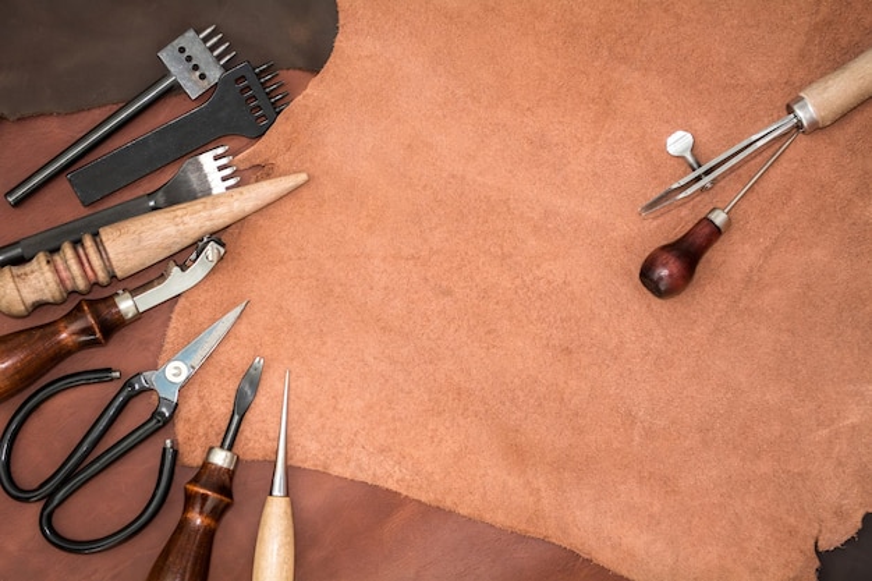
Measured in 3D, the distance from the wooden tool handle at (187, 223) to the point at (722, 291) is 241 millimeters.
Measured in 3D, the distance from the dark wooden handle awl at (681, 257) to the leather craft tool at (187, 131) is 228 millimeters.
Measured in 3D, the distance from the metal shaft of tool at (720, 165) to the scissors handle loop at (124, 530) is 310 millimeters.
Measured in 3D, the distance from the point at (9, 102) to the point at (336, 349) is 187 millimeters.
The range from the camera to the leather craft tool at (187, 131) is 553 millimeters.
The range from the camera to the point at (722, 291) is 554 millimeters.
